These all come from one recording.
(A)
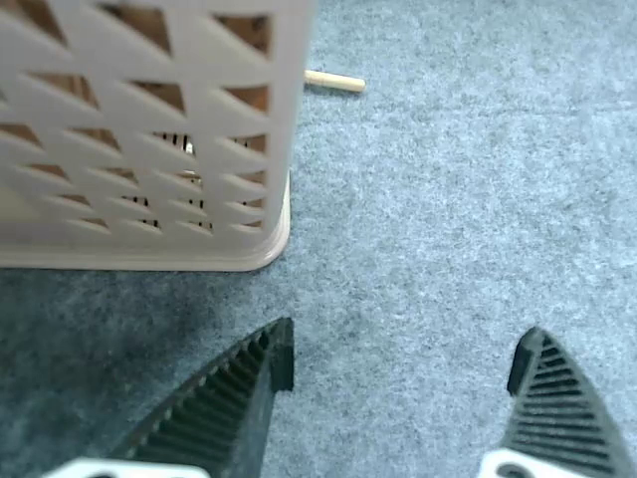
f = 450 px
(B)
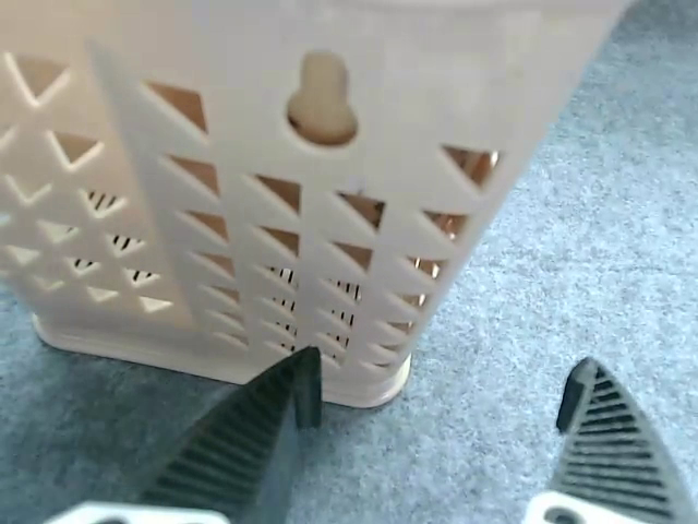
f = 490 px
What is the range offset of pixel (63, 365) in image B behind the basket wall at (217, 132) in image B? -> Measured from the camera, pixel (63, 365) in image B sits behind the basket wall at (217, 132) in image B by 9.5 cm.
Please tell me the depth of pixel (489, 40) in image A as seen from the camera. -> From the lens, pixel (489, 40) in image A is about 24.0 cm away.
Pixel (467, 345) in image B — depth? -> From where the picture was taken, pixel (467, 345) in image B is about 20.2 cm away.
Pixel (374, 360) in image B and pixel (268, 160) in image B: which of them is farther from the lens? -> Of pixel (374, 360) in image B and pixel (268, 160) in image B, the one with the larger depth is pixel (374, 360) in image B.
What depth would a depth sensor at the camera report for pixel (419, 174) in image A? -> By my estimate, pixel (419, 174) in image A is 19.9 cm from the camera.
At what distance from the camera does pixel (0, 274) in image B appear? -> Along the camera's viewing axis, pixel (0, 274) in image B is 13.8 cm out.
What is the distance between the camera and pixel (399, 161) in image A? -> The photo places pixel (399, 161) in image A at a depth of 20.0 cm.
